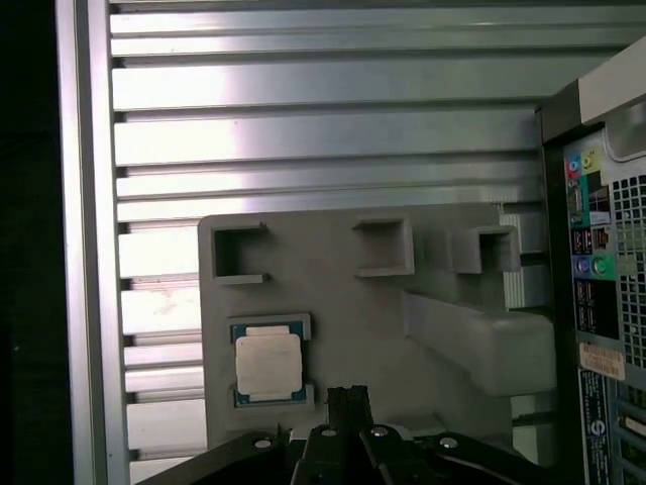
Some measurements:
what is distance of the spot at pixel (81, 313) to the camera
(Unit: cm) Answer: 27.6 cm.
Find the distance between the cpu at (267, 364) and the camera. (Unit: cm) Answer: 26.3 cm.
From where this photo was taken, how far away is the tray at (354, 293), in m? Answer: 0.283 m.
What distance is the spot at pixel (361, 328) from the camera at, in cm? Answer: 28.3 cm.
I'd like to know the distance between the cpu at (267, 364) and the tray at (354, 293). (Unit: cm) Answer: 7.6 cm.
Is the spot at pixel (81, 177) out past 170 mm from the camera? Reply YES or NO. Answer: YES.
